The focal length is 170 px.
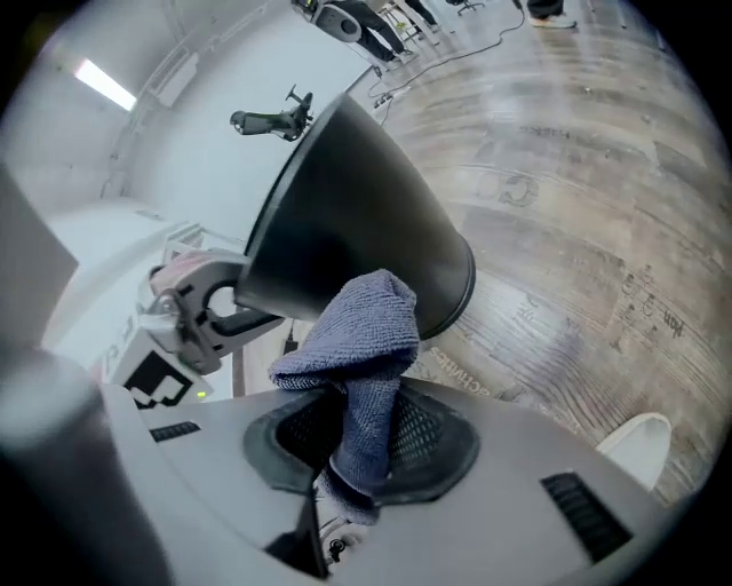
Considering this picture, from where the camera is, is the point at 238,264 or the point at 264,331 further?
the point at 264,331

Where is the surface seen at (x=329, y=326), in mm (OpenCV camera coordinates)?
(-16, 17, 80)

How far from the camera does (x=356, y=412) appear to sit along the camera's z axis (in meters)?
0.080

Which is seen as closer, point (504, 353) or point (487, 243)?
point (504, 353)

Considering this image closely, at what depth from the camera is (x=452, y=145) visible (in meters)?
0.314

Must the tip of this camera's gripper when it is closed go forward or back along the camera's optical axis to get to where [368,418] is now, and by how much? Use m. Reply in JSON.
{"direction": "back", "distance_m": 0.028}

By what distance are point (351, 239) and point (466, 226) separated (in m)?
0.244

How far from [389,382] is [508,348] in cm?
19.9

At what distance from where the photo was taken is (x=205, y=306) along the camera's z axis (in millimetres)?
126

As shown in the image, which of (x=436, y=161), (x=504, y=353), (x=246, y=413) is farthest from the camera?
(x=436, y=161)

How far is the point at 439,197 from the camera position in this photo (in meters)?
0.311

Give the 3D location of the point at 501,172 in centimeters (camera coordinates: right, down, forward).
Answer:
(24.5, -21.3, 22.3)

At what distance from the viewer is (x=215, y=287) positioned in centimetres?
13.0

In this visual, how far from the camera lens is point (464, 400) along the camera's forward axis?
63 millimetres

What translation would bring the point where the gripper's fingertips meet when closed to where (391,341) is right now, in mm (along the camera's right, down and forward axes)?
(18, -32, -38)

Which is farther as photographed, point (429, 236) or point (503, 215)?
point (503, 215)

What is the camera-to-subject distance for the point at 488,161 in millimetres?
243

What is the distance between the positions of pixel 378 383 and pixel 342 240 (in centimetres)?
8.9

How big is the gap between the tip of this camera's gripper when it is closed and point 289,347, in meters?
0.503

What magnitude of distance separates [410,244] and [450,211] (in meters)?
0.218

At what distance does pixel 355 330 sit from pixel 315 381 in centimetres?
3.5

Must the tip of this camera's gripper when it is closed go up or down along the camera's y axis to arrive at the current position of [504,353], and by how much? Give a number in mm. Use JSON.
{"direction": "down", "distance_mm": 25}

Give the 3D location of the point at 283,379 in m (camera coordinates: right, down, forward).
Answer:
(-0.041, 0.044, 0.077)

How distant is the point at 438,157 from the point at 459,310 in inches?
14.56

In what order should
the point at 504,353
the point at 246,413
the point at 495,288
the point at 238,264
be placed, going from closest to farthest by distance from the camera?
the point at 246,413
the point at 238,264
the point at 504,353
the point at 495,288

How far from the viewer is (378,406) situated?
0.078 meters

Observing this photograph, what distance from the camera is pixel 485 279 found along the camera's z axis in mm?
220
